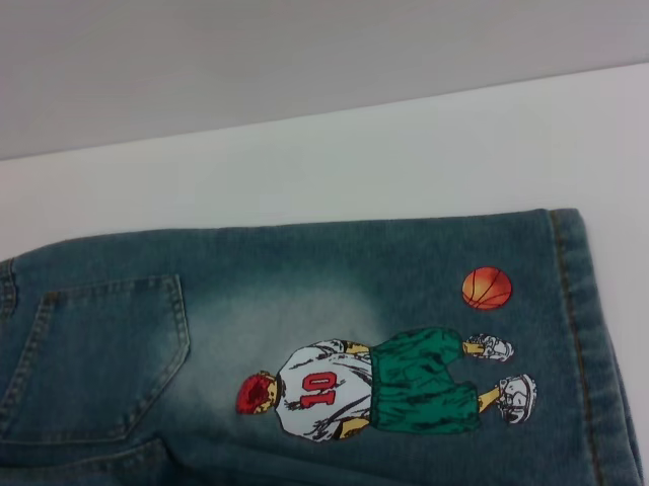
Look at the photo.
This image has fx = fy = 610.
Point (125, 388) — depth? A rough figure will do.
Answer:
16 inches
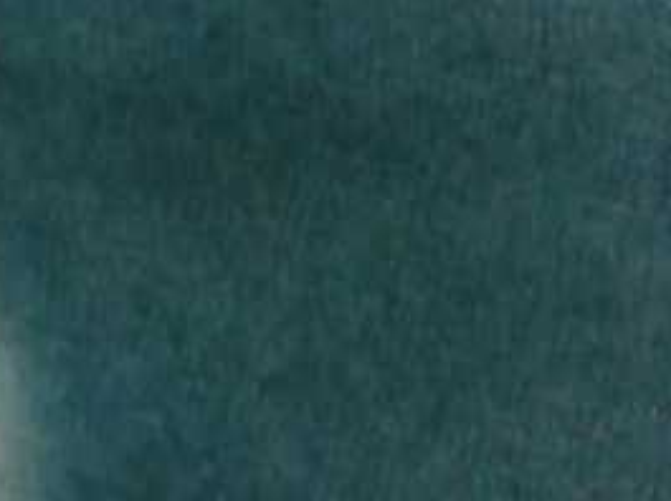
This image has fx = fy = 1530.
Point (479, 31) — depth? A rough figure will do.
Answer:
10 inches
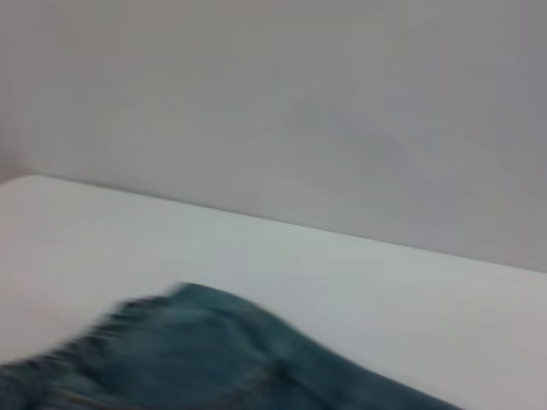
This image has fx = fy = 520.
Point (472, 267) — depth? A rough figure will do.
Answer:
15 inches
